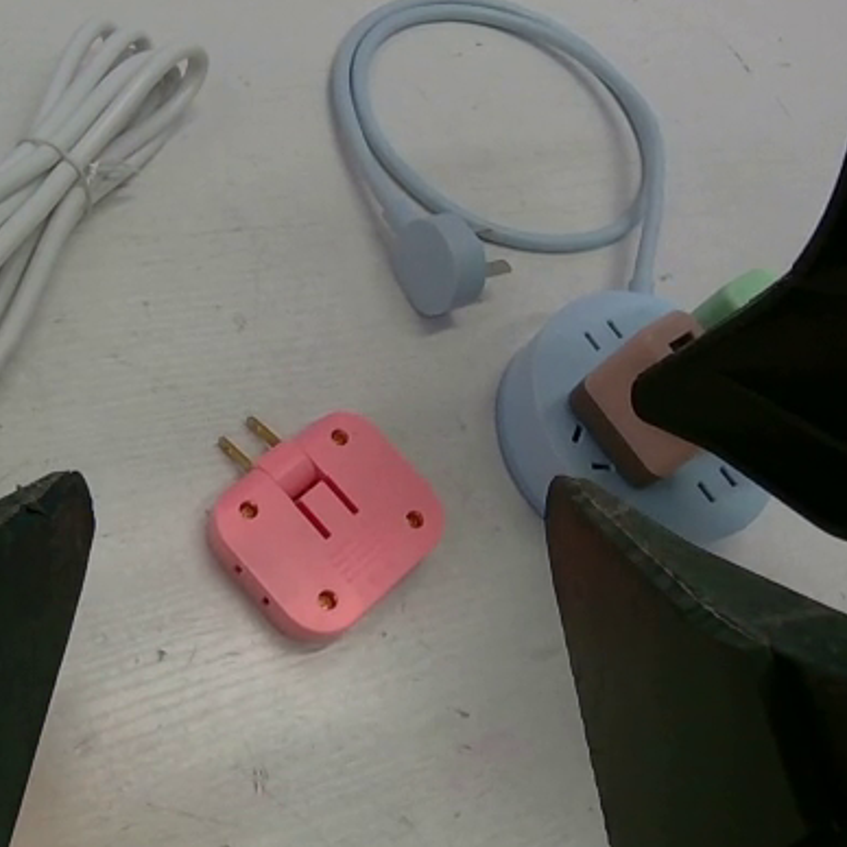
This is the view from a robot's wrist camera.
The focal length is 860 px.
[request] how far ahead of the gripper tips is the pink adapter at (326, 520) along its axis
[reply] 0.057 metres
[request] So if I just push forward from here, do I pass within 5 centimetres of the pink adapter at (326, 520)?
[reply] No
